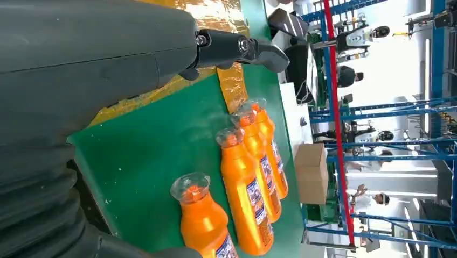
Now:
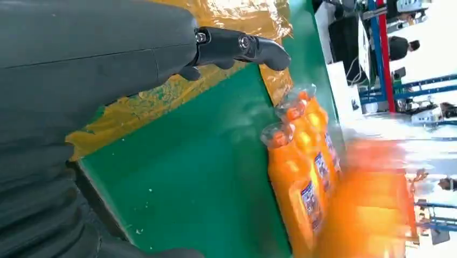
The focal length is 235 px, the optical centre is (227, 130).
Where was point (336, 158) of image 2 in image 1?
[280, 162]
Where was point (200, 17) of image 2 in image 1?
hidden
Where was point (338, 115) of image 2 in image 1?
[288, 129]
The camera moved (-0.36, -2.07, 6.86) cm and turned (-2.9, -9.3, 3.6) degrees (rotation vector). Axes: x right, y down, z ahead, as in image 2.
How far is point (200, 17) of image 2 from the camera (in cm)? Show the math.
Match in image 1: hidden, so can't triangulate
Depth ≈ 32.4 cm
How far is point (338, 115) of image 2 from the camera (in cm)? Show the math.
Match in image 1: (288, 129)
Lens distortion: small
Corrected for the turn = (288, 129) rotated by (2.9, 9.3, -3.6) degrees = (330, 111)
Parallax in x = 330 − 338 = -8 px, too small to triangulate
Depth ≈ 92.8 cm
